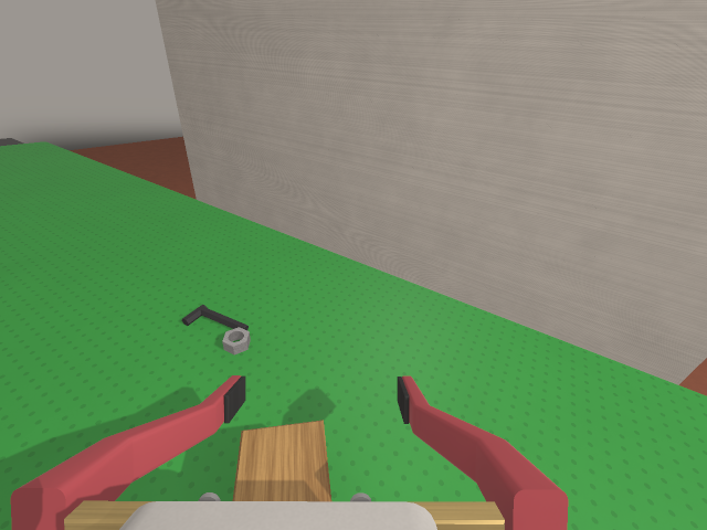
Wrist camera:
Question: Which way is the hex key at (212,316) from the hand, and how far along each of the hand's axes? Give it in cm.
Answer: It needs 9.1 centimetres left, 1.7 centimetres up and 8.5 centimetres forward.

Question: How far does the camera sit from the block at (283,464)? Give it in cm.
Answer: Depth: 12.2 centimetres.

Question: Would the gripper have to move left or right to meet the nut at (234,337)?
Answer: I'd say left.

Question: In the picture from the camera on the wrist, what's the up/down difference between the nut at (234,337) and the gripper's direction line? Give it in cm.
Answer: Moving 0.5 centimetres up aligns it.

